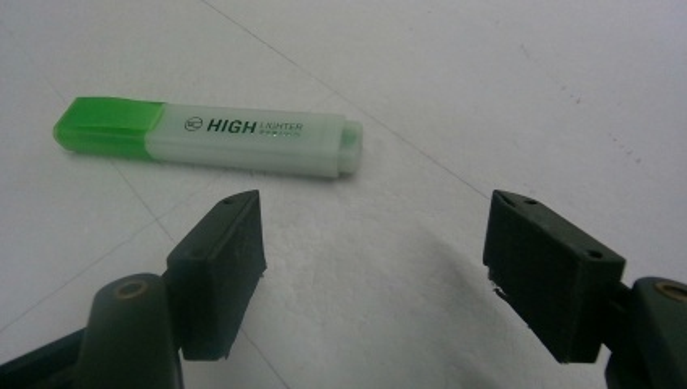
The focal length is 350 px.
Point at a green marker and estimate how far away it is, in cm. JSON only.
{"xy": [273, 141], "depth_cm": 13.2}
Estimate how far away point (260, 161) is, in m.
0.134
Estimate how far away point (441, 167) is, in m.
0.143
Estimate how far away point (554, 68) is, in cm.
17.3
